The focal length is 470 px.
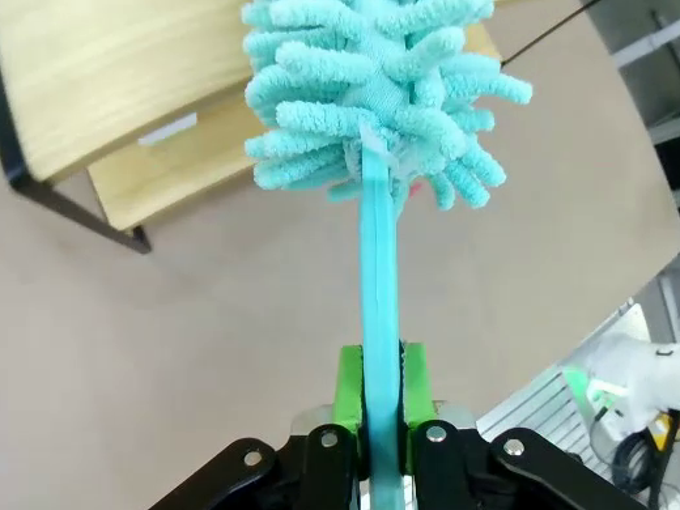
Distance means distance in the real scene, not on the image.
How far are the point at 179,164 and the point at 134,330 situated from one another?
22.7cm

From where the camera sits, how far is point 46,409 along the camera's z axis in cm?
45.1

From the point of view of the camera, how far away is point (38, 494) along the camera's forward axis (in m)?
0.436

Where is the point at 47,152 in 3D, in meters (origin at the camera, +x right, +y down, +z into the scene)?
(-0.120, -0.041, 0.166)

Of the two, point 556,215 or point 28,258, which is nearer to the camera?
point 28,258

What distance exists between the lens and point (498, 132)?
0.621m

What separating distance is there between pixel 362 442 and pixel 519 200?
22.48 inches

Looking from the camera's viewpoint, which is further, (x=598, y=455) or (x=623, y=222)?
(x=598, y=455)

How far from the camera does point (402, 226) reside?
0.573m

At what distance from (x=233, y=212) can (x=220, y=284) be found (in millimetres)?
82

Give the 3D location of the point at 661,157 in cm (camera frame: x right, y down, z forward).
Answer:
(145.1, -44.2, 177.6)

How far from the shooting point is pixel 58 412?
45.4cm

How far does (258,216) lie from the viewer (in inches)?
20.88

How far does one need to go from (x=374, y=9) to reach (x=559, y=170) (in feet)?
2.029

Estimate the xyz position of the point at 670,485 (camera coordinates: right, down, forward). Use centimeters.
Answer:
(72.6, 52.0, 78.2)

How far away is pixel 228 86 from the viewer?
19.1 cm

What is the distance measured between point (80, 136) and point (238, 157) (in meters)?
0.199

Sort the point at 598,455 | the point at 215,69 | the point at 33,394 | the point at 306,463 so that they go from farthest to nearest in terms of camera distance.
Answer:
the point at 598,455 > the point at 33,394 > the point at 215,69 > the point at 306,463

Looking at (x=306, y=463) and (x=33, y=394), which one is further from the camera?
(x=33, y=394)

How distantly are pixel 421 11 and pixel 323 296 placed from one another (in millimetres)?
448

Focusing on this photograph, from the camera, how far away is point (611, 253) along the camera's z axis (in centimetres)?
66.3

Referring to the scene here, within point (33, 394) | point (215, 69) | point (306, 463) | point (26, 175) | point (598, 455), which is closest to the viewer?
point (306, 463)

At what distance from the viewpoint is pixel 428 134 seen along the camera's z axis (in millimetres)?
115
